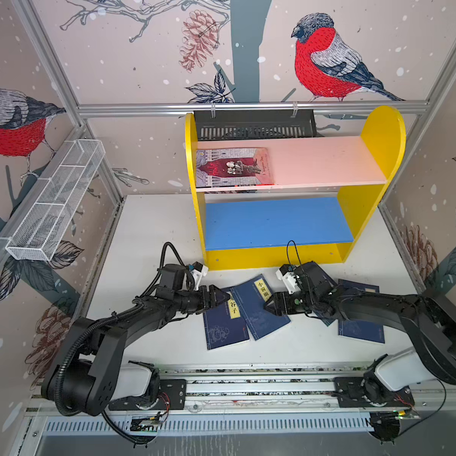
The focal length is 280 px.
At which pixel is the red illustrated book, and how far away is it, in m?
(216, 167), 0.721 m
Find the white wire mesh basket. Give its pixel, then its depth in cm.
(69, 177), 85.7 cm
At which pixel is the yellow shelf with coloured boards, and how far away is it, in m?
(324, 190), 1.256 m
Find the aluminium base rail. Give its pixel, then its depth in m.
(140, 394), 0.626 m
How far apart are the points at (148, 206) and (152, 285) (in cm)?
56.6
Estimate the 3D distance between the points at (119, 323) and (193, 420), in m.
0.399
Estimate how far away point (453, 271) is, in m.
0.853
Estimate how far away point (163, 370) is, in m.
0.817
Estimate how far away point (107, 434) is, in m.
0.699
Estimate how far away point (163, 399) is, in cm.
73.1
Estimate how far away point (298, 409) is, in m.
0.725
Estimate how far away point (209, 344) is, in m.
0.827
